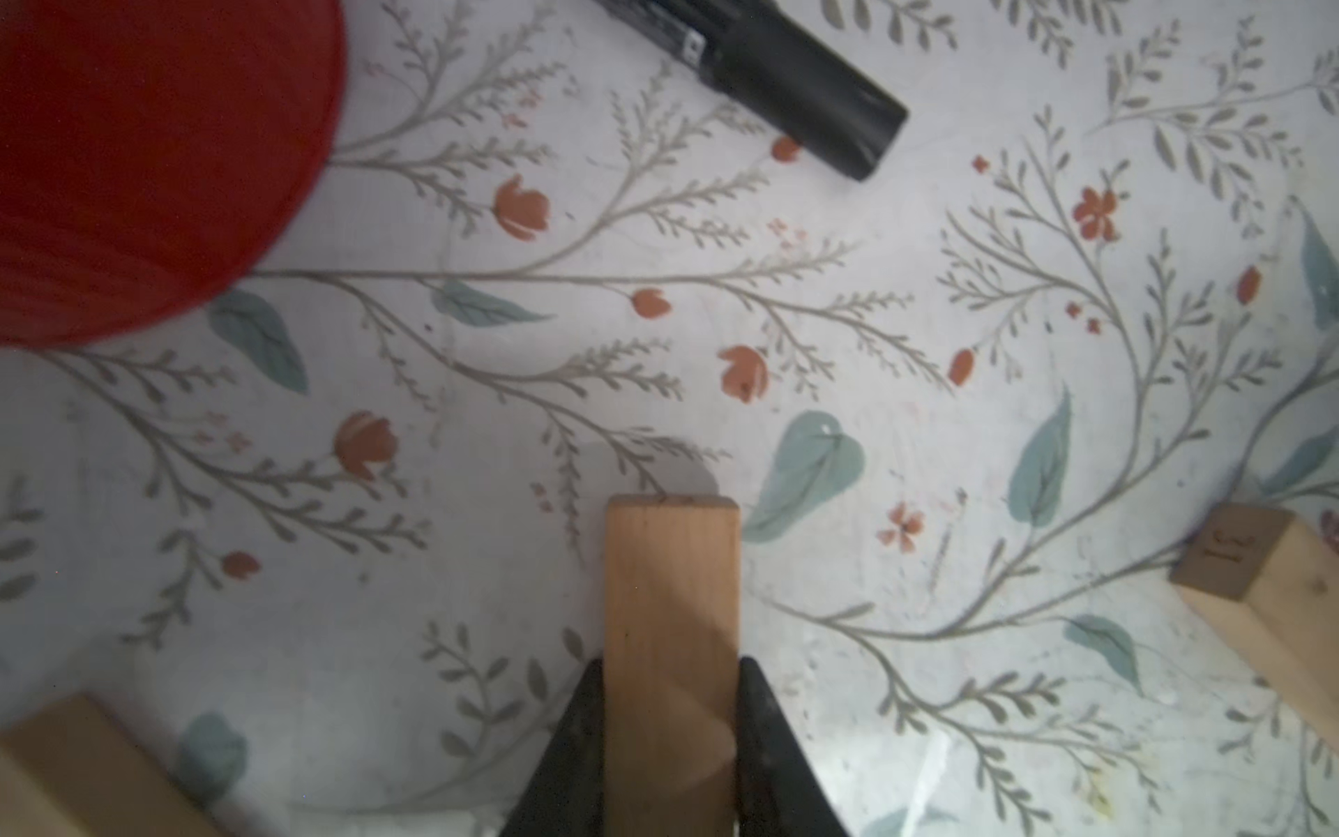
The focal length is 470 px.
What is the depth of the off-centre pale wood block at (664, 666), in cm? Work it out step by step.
Physical size ≈ 2.4 cm
Opposite edges: (604, 666), (738, 667)
Size in pixels = √((738 - 604)² + (667 - 666)²) = 134 px
Distance = focal length × physical size / size in pixels = 470 × 2.4 / 134 = 8.4 cm
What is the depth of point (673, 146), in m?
0.101
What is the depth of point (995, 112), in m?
0.112
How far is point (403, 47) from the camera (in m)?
0.093
